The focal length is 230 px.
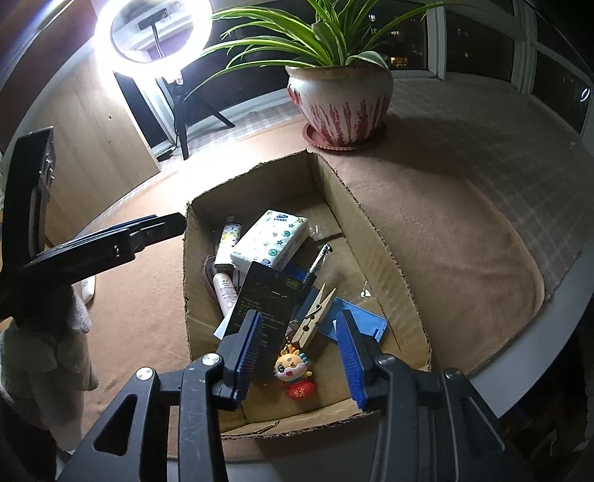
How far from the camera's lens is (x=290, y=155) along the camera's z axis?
0.824 ft

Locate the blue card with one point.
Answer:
[360,321]

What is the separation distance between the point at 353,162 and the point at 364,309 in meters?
0.225

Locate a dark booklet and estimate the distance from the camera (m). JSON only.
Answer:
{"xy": [271, 300], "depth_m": 0.185}

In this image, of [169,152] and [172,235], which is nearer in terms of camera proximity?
[172,235]

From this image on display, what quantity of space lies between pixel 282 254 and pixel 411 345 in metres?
0.141

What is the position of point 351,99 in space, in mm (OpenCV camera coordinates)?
(69, -205, 243)

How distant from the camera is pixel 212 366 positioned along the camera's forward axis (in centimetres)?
7.1

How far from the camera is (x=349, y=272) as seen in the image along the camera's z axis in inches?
9.03

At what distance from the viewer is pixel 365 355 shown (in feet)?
0.259

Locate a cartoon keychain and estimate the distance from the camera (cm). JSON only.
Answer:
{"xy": [295, 375], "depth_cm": 16.9}

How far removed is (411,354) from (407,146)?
12.92 inches

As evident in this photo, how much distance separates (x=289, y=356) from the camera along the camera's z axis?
0.178 m

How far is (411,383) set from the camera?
6.1 cm

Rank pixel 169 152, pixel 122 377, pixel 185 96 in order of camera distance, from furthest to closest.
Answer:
pixel 169 152 → pixel 185 96 → pixel 122 377

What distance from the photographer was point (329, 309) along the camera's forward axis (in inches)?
7.95

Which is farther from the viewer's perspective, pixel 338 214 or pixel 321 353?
pixel 338 214

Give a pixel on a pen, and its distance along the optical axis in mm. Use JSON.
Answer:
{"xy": [317, 263], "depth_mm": 216}

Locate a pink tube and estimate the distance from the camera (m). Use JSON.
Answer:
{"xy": [225, 291], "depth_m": 0.225}

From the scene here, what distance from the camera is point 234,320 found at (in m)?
0.179

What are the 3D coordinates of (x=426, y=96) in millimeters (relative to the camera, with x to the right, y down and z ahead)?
(342, -427, 428)

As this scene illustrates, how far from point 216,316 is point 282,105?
1.804 feet

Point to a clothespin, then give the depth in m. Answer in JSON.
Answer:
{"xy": [316, 310], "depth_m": 0.196}
